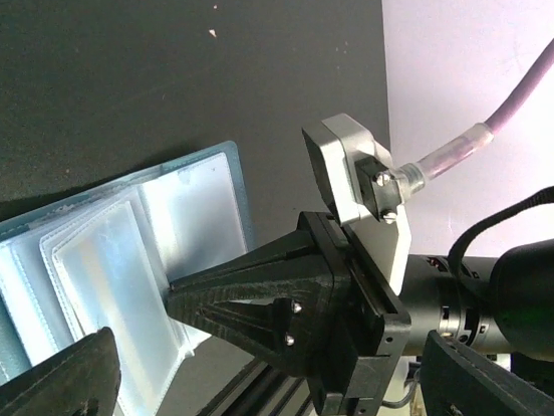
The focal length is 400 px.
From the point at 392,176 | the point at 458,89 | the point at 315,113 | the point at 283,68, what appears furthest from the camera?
the point at 458,89

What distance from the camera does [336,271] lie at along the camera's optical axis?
18.1 centimetres

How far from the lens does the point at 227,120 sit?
0.855 feet

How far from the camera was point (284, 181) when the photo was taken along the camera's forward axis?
0.332 metres

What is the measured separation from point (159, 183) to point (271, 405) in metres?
0.205

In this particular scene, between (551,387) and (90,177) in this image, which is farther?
(551,387)

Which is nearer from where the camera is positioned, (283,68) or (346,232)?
(346,232)

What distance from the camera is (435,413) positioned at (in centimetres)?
8.7

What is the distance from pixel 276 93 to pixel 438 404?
27.5 cm

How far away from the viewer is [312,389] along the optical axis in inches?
7.65

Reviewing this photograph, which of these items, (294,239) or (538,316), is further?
(294,239)

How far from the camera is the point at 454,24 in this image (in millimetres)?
682

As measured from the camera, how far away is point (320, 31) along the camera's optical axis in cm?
41.2

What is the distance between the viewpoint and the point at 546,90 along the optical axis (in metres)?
0.640

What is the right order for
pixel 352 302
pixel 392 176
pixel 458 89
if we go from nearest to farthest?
pixel 392 176, pixel 352 302, pixel 458 89

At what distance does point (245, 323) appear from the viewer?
202mm

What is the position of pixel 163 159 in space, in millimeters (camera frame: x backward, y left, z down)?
(-207, 60, -26)

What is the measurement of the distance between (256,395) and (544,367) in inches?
7.39

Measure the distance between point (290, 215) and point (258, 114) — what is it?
9.2 centimetres

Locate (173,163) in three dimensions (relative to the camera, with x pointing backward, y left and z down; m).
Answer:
(-0.212, 0.056, -0.024)

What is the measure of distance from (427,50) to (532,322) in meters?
0.648

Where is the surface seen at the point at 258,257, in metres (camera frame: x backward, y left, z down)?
(-0.204, 0.010, 0.026)

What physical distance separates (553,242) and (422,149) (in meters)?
0.599
